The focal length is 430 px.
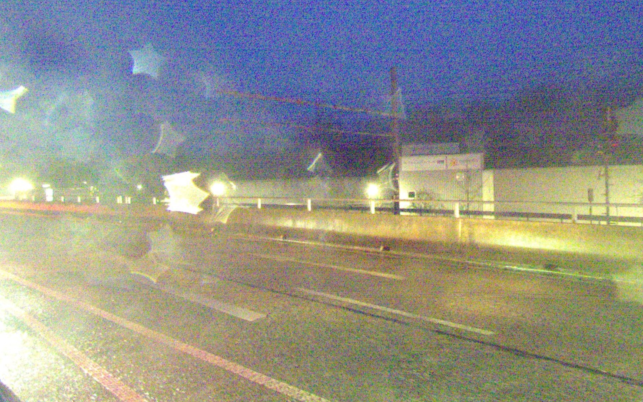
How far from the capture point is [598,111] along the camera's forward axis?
13.1 m

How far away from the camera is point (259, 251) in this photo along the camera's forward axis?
33.5ft

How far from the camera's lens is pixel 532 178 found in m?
41.0

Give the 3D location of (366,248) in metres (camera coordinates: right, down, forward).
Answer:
(1.06, 1.06, 9.98)

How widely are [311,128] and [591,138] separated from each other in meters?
13.9

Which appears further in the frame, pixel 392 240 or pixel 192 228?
pixel 192 228

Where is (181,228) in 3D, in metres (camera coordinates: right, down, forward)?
(-5.00, 0.94, 15.92)

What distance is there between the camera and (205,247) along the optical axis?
11345 mm

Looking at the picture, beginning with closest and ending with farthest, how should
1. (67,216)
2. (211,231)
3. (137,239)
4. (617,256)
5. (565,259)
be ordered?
(617,256) < (565,259) < (137,239) < (211,231) < (67,216)

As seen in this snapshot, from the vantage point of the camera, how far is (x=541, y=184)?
134 feet

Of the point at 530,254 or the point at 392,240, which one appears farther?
the point at 392,240

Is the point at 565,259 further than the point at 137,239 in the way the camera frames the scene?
No

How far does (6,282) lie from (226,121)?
13.1m

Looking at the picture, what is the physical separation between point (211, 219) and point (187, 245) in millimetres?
3101

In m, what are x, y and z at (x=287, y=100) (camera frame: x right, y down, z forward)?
(-1.71, -5.05, 22.32)

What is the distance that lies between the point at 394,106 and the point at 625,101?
628 inches

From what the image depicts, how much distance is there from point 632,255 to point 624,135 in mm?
8463

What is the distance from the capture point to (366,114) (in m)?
27.5

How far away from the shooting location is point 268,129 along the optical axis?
2148 cm

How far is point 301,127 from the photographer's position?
22.8 m

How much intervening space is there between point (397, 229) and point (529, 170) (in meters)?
36.7

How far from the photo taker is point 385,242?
971 centimetres

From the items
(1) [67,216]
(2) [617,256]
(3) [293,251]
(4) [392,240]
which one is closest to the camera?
(2) [617,256]
